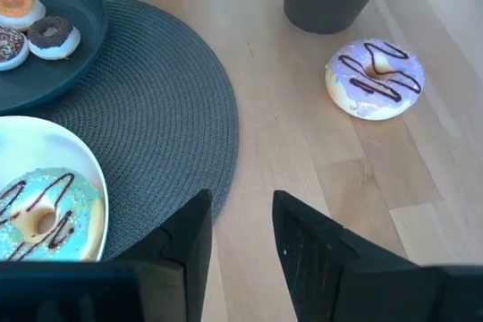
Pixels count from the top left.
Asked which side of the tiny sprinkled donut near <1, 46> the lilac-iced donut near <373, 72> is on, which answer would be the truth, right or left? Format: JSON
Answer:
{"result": "right"}
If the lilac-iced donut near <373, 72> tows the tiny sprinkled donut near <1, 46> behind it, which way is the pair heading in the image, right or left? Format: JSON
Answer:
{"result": "right"}
